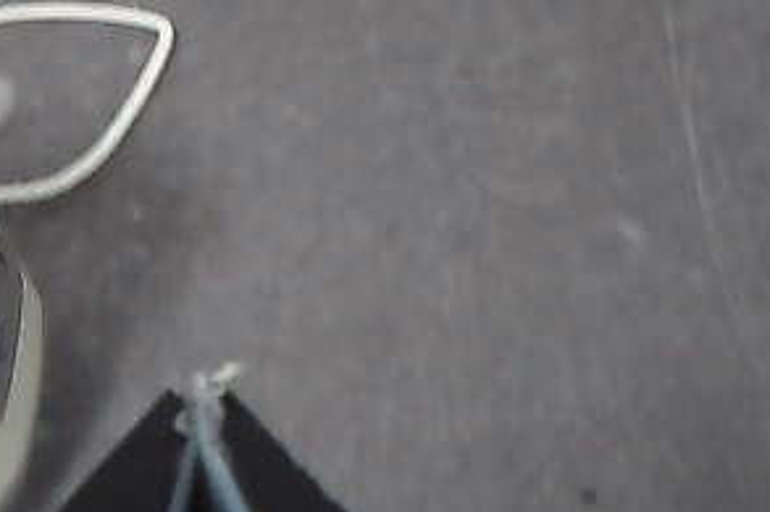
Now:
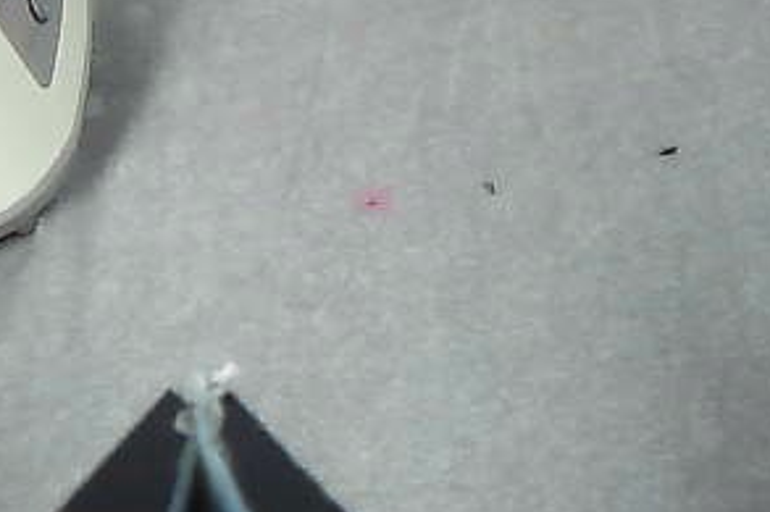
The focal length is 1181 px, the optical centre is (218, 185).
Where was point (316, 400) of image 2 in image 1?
out of view
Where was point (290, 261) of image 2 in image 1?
out of view
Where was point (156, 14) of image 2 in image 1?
[106, 345]
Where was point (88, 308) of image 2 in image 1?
out of view
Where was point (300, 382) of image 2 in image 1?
out of view
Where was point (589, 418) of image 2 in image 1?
out of view
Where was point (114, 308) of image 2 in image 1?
out of view
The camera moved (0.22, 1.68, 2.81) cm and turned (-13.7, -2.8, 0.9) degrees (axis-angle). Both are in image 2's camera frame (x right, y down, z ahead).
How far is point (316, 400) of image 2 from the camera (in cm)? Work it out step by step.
In image 1: out of view, so can't triangulate
Depth ~ 34.3 cm
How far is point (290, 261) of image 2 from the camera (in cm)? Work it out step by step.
In image 1: out of view, so can't triangulate
Depth ~ 37.6 cm
